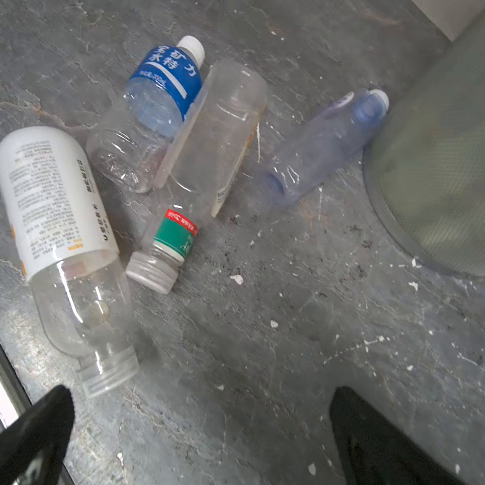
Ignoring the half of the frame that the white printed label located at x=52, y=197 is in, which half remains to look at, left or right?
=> right
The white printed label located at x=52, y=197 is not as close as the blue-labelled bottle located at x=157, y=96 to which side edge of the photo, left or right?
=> right
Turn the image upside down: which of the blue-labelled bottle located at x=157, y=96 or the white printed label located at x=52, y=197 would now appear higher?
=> the white printed label
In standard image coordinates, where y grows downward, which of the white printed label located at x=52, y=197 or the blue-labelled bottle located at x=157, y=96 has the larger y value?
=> the white printed label
